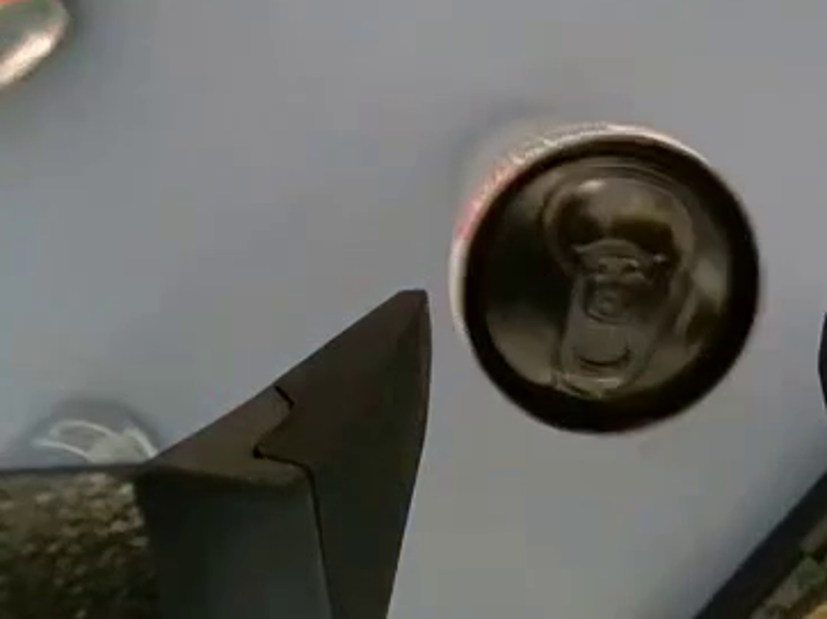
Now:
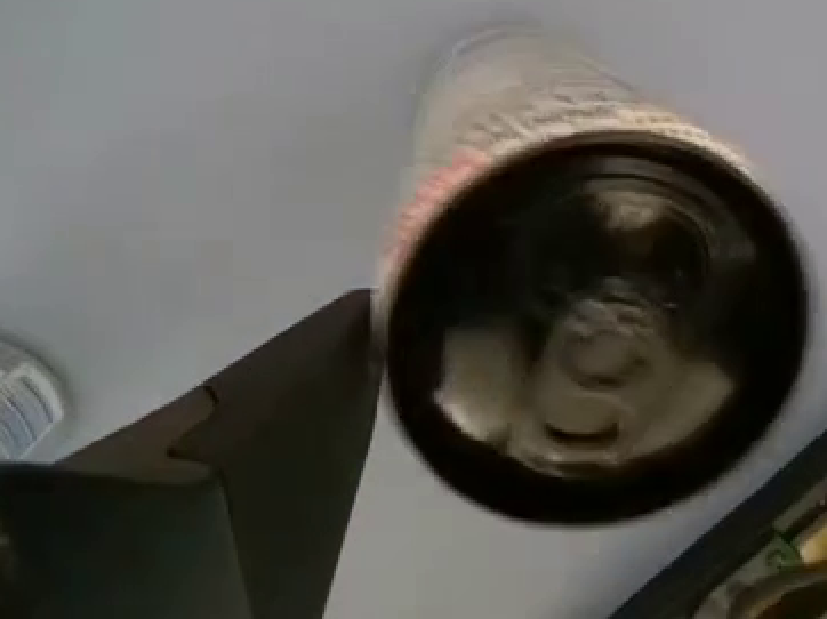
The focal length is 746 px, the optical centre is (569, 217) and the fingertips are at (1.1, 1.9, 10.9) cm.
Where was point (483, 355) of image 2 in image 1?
[524, 316]
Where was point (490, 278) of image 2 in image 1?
[530, 249]
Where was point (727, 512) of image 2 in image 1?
[761, 539]
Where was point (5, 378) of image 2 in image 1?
[116, 437]
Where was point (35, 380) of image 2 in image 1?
[138, 439]
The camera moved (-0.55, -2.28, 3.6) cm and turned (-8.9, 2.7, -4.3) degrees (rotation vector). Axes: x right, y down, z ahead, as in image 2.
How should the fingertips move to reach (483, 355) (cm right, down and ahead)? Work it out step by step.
Match in image 1: (524, 316)
Lens distortion: small
Corrected for the turn = (524, 316) rotated by (8.9, -2.7, 4.3) degrees = (486, 195)
Disparity in y = 195 - 355 = -160 px
Pixels from centre = 195 - 217 = -22 px
Depth = (focal length * move down - pixels from centre * move ahead) / disparity = (746 * (-2.28) - (-22) * 3.6) / (-160) = (-1700.88 - (-79.2)) / (-160) = -1621.68 / (-160) = 10.1 cm
Right of the camera = (x - centre x) * depth / focal length = (483 - 569) * 10.1 / 746 = -1.2 cm
Down from the camera = (y - centre y) * depth / focal length = (355 - 217) * 10.1 / 746 = 1.9 cm
From the fingertips = (right, down, depth) - fingertips = (-1.2, 1.9, 10.1) - (1.1, 1.9, 10.9) = (-2.3, 0.0, -0.8) cm
Would the fingertips close on that exact spot? maybe
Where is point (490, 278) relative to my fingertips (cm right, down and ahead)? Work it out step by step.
Match in image 1: (530, 249)
Lens distortion: small
Corrected for the turn = (530, 249) rotated by (8.9, -2.7, 4.3) degrees = (496, 128)
Disparity in y = 128 - 278 = -150 px
Pixels from centre = 128 - 217 = -89 px
Depth = (focal length * move down - pixels from centre * move ahead) / disparity = (746 * (-2.28) - (-89) * 3.6) / (-150) = (-1700.88 - (-320.4)) / (-150) = -1380.48 / (-150) = 9.2 cm
Right of the camera = (x - centre x) * depth / focal length = (490 - 569) * 9.2 / 746 = -1.0 cm
Down from the camera = (y - centre y) * depth / focal length = (278 - 217) * 9.2 / 746 = 0.8 cm
From the fingertips = (right, down, depth) - fingertips = (-1.0, 0.8, 9.2) - (1.1, 1.9, 10.9) = (-2.1, -1.1, -1.7) cm
Would the fingertips close on that exact spot? maybe
